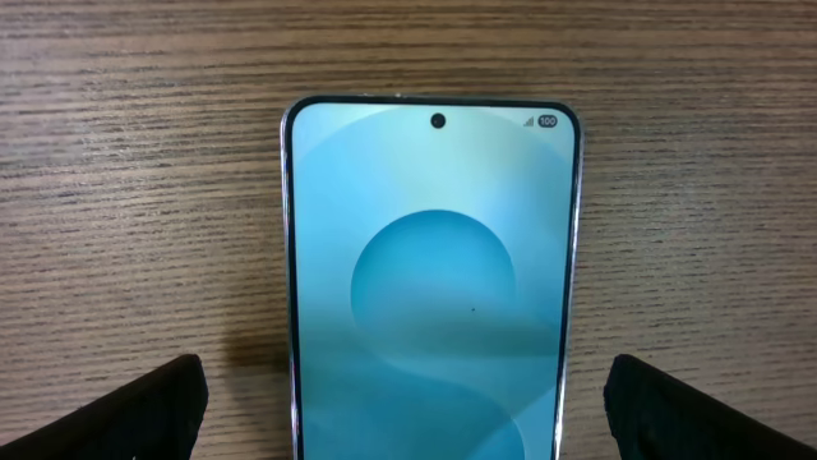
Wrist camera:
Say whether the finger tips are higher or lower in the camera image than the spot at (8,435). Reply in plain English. The finger tips are higher in the camera image.
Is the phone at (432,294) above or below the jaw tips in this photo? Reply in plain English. The phone at (432,294) appears above the jaw tips in the photo.
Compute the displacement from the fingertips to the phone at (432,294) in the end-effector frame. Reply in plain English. 0.7 cm to the right, 1.3 cm up and 1.5 cm forward in the hand's frame.
